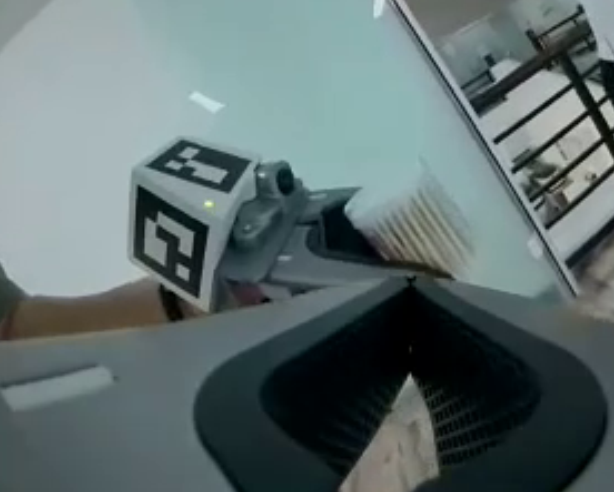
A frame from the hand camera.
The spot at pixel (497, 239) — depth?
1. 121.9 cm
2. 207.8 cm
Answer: 1.
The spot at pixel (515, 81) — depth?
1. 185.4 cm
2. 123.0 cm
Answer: 2.
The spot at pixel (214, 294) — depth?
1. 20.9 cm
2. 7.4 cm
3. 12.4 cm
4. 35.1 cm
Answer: 1.
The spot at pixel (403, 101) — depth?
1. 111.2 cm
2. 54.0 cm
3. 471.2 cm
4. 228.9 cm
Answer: 1.
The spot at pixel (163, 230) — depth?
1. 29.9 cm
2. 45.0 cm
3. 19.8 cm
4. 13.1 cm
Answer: 3.
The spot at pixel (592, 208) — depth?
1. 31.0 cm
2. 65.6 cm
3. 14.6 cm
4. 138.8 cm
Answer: 4.
